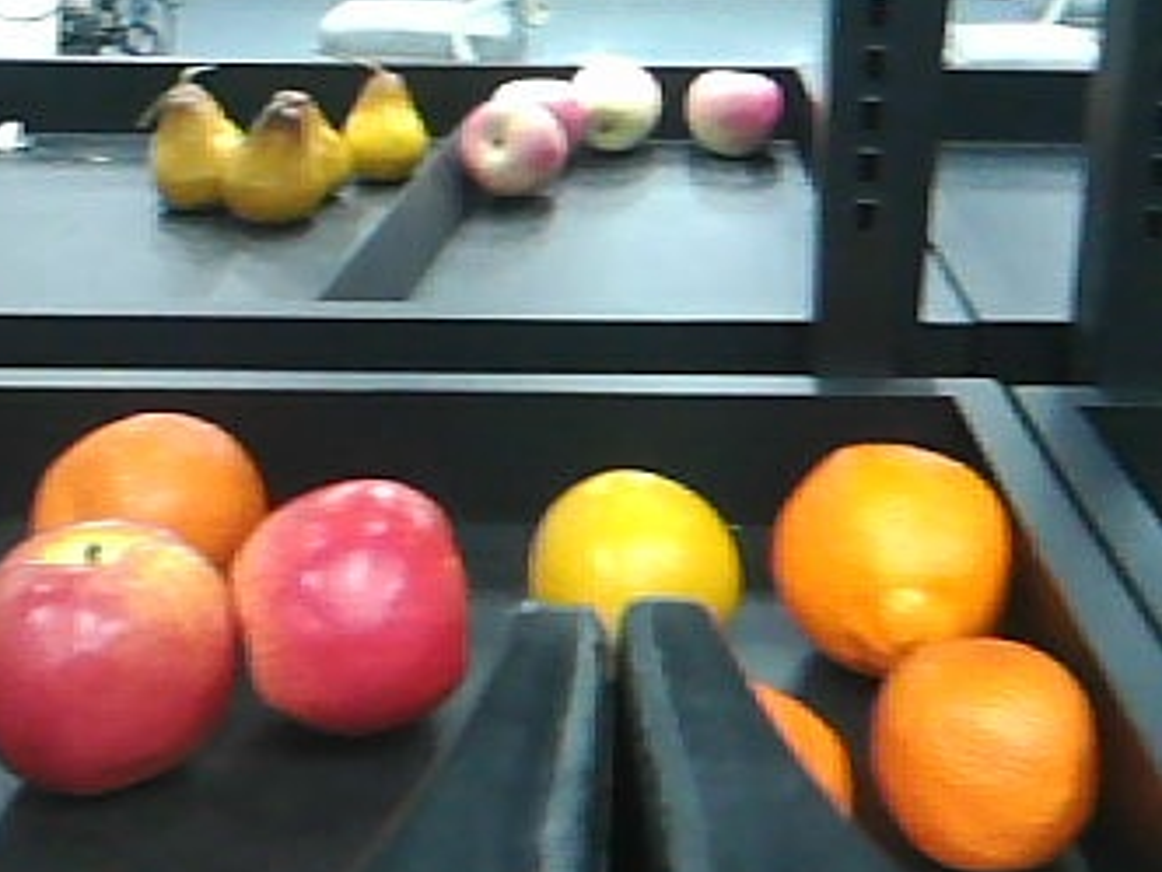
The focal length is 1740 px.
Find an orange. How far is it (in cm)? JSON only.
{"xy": [981, 723], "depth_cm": 55.4}
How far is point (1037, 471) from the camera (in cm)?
72.8
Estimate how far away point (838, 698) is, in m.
0.678
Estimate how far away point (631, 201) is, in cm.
138.1
